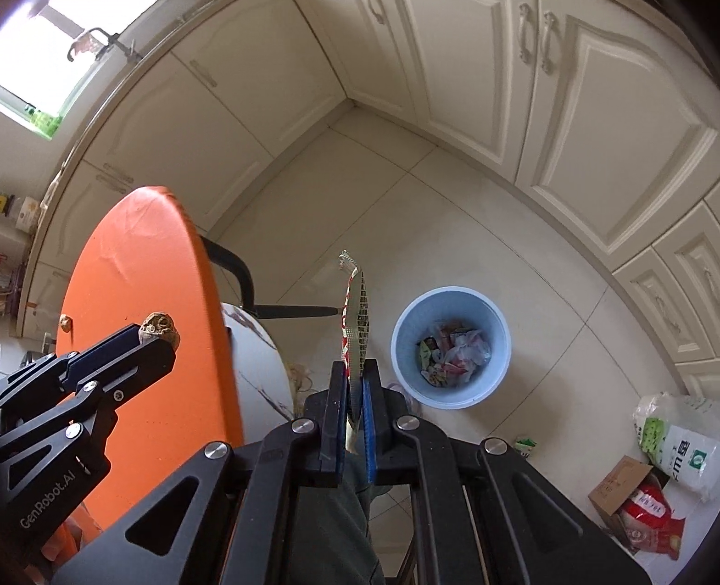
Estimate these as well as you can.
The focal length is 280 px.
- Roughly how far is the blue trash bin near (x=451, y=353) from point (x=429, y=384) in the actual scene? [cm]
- ~10.4 centimetres
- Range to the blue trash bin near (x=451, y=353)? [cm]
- About 73.0 centimetres from the camera.
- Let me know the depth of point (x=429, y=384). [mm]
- I'd estimate 721 millimetres.
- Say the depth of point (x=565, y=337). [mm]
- Point (x=565, y=337) sits about 684 millimetres away.
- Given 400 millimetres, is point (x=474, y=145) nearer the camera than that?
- No
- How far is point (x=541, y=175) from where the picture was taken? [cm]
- I'd say 62.3 centimetres.
